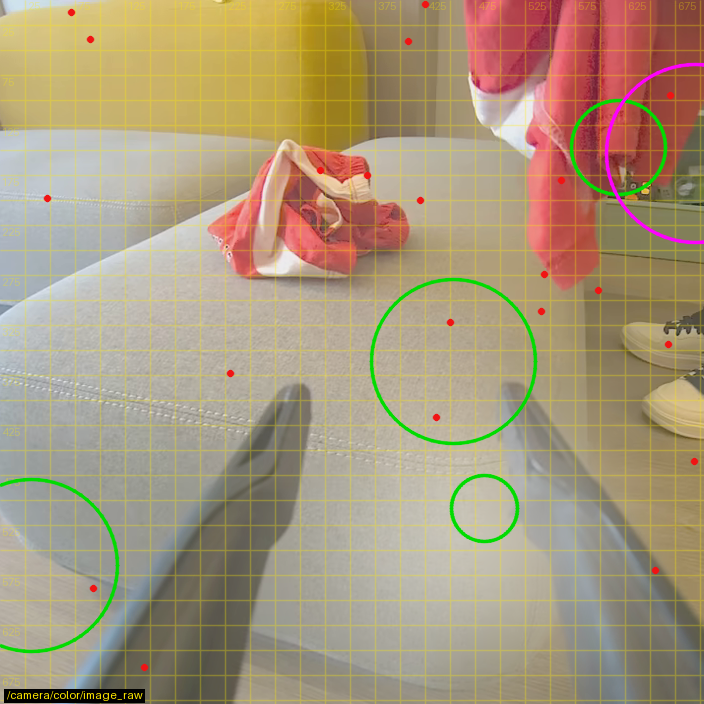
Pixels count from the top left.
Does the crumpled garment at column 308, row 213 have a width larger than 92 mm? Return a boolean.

True

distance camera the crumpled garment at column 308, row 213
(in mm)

434

